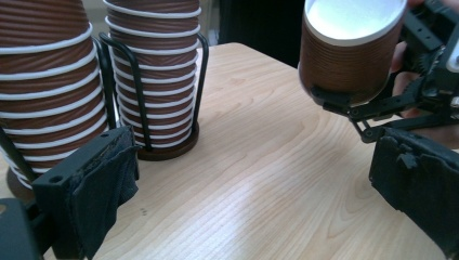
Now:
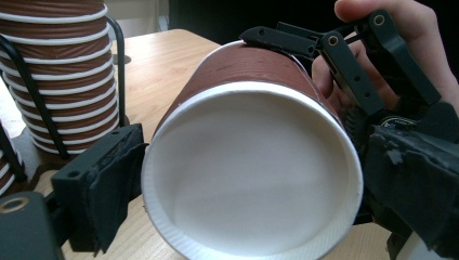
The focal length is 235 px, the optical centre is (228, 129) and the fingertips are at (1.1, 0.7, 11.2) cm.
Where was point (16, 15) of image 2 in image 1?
[141, 31]
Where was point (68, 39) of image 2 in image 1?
[172, 50]
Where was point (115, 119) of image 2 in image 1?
[190, 120]
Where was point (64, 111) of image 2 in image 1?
[156, 109]
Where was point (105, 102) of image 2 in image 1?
[186, 104]
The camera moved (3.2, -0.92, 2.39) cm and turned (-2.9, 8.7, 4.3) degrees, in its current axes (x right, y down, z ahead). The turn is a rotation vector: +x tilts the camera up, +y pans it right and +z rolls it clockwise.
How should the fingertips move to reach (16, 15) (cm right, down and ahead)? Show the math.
In image 1: (141, 31)
Lens distortion: small
Without the rotation = (141, 31) rotated by (2.9, -8.7, -4.3) degrees = (86, 18)
Disparity in x = 86 - 16 = 70 px
Pixels from centre = 86 - 228 = -142 px
Depth = (focal length × move right - pixels from centre × move ahead) / disparity = (235 × 3.2 - (-142) × 2.39) / 70 = (752 - (-339.38)) / 70 = 1091.38 / 70 = 15.6 cm
Right of the camera = (x - centre x) × depth / focal length = (16 - 228) × 15.6 / 235 = -14.1 cm
Down from the camera = (y - centre y) × depth / focal length = (15 - 129) × 15.6 / 235 = -7.6 cm
Offset = (right, down, depth) - fingertips = (-14.1, -7.6, 15.6) - (1.1, 0.7, 11.2) = (-15.2, -8.3, 4.4) cm
Between the fingers? no
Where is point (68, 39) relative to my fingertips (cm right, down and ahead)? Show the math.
In image 1: (172, 50)
Lens distortion: small
Without the rotation = (172, 50) rotated by (2.9, -8.7, -4.3) degrees = (124, 38)
Disparity in x = 124 - 68 = 56 px
Pixels from centre = 124 - 228 = -104 px
Depth = (focal length × move right - pixels from centre × move ahead) / disparity = (235 × 3.2 - (-104) × 2.39) / 56 = (752 - (-248.56)) / 56 = 1000.56 / 56 = 17.9 cm
Right of the camera = (x - centre x) × depth / focal length = (68 - 228) × 17.9 / 235 = -12.2 cm
Down from the camera = (y - centre y) × depth / focal length = (39 - 129) × 17.9 / 235 = -6.9 cm
Offset = (right, down, depth) - fingertips = (-12.2, -6.9, 17.9) - (1.1, 0.7, 11.2) = (-13.3, -7.6, 6.7) cm
Between the fingers? no
